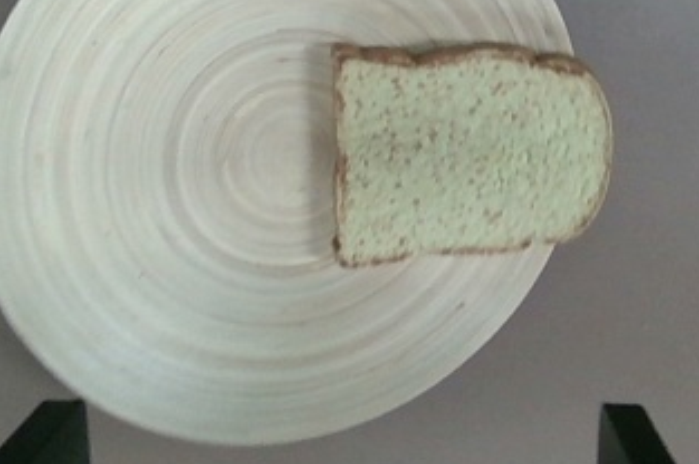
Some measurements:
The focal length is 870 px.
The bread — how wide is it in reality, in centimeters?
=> Probably around 14.1 cm.
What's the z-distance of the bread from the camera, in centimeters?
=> Close to 44.4 cm.
